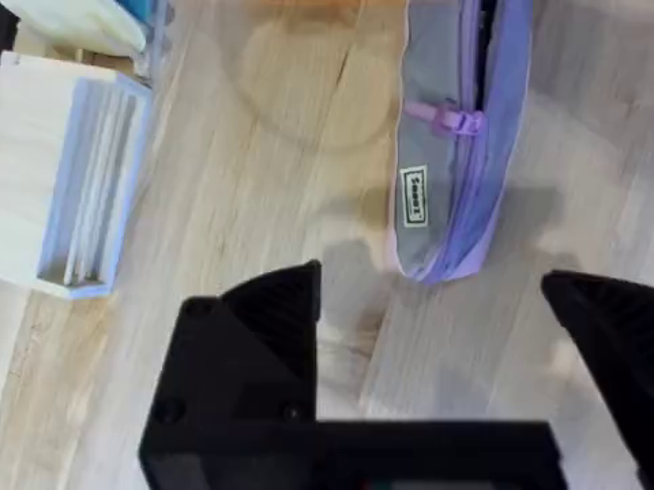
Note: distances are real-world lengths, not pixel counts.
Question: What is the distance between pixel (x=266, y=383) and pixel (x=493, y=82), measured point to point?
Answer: 23.8 centimetres

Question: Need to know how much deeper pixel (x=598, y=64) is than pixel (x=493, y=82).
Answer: 7.6 centimetres

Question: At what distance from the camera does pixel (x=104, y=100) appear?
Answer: 40.3 centimetres

